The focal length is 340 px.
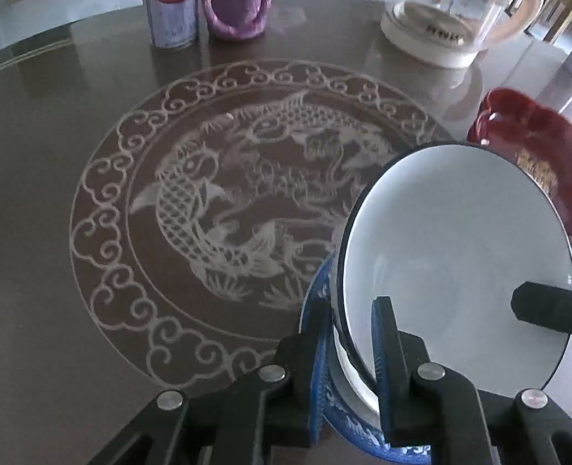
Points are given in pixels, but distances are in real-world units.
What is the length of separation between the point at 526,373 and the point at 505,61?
0.50 m

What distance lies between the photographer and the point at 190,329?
214 mm

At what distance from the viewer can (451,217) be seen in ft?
0.46

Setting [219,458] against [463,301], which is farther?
[463,301]

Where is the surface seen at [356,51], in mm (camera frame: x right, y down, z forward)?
(77, -220, 358)

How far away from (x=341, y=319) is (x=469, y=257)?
8.0cm

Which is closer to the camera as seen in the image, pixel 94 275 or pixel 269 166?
pixel 94 275

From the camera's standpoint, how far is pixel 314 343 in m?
0.09

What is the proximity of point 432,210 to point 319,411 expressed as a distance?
0.331ft

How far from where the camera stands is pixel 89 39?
13.99 inches

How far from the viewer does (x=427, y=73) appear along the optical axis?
35.2 centimetres

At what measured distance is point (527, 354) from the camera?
11.5 centimetres

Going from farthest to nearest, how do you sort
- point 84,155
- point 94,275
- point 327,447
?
1. point 84,155
2. point 94,275
3. point 327,447

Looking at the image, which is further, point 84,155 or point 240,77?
point 240,77

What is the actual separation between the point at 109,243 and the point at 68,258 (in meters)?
0.04

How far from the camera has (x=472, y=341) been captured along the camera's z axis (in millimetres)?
131

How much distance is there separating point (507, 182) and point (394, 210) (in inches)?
2.27

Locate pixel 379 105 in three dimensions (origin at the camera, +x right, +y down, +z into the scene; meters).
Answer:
(0.092, -0.131, 0.316)

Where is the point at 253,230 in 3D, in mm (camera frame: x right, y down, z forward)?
(-24, -1, 248)

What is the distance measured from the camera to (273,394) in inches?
2.94

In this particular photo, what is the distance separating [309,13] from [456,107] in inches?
9.39

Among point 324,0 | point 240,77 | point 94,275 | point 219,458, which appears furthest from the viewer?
point 324,0

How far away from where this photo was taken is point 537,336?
116 mm
